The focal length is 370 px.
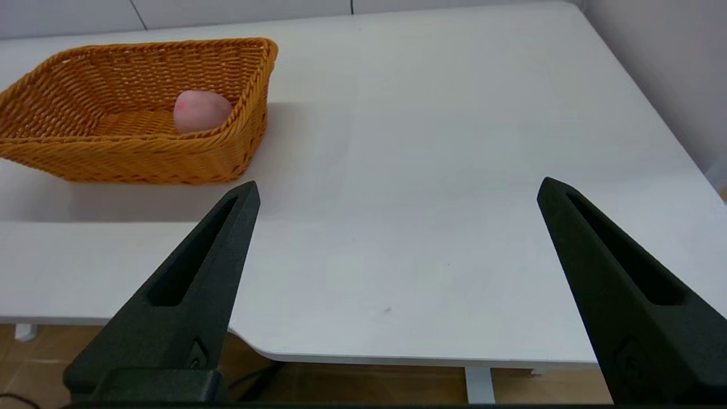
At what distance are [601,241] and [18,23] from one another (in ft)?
3.28

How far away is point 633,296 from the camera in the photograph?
0.08m

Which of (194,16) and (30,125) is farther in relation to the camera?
(194,16)

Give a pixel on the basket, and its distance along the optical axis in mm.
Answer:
[142,150], 313 mm

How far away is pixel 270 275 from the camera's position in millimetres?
293

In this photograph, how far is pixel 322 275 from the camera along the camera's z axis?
0.29 m

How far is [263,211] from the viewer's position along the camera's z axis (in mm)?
341

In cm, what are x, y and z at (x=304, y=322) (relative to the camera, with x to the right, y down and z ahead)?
(-4.3, 8.3, 26.4)

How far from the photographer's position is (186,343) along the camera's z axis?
7.2cm

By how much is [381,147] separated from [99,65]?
0.37 m

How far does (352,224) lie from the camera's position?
0.32 m

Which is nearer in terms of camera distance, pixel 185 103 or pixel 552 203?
pixel 552 203

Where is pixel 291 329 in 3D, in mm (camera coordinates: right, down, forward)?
(-52, 87, 261)

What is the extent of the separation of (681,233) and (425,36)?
40.5 centimetres

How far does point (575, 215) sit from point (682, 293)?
0.100ft

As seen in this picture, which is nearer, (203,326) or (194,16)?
(203,326)

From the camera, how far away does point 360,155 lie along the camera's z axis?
380 millimetres

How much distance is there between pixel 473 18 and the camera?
0.57 metres
